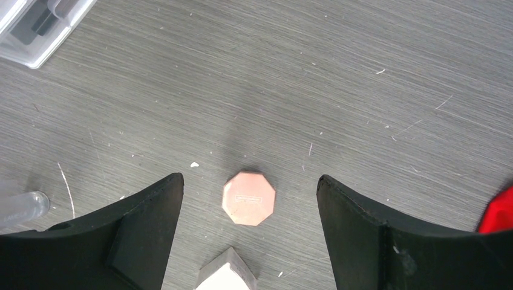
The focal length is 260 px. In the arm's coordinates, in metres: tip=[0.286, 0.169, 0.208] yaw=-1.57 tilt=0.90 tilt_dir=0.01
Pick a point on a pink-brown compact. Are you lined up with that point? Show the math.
Pink-brown compact: at (248, 198)
Going straight down, the gripper lands at: (252, 166)
Offset right in the picture ~ -0.005 m
Offset up in the picture ~ -0.038 m
Picture right, in the arm's axes = (cos(yaw), sin(yaw)) = (cos(-1.57), sin(-1.57)) = (0.001, -1.000)
Picture up, in the arm's axes = (-sin(yaw), cos(yaw)) = (1.000, 0.001)
Move = offset right * picture right + offset up * picture up = -0.005 * (0.001, -1.000) + (-0.038) * (1.000, 0.001) = (-0.038, 0.005) m
Goal = tip + move = (0.286, 0.169) + (-0.038, 0.005) = (0.248, 0.174) m
Length of the move = sqrt((-0.038)**2 + 0.005**2) = 0.038 m
Lined up (within 0.02 m)? 0.038 >= 0.02, so no
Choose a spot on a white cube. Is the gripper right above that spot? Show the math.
White cube: at (227, 278)
Going straight down, the gripper lands at: (252, 166)
Offset right in the picture ~ -0.029 m
Offset up in the picture ~ -0.127 m
Picture right, in the arm's axes = (cos(yaw), sin(yaw)) = (cos(-1.57), sin(-1.57)) = (0.001, -1.000)
Picture up, in the arm's axes = (-sin(yaw), cos(yaw)) = (1.000, 0.001)
Move = offset right * picture right + offset up * picture up = -0.029 * (0.001, -1.000) + (-0.127) * (1.000, 0.001) = (-0.127, 0.029) m
Goal = tip + move = (0.286, 0.169) + (-0.127, 0.029) = (0.159, 0.198) m
Length of the move = sqrt((-0.127)**2 + 0.029**2) = 0.130 m
Lined up (within 0.02 m)? 0.130 >= 0.02, so no
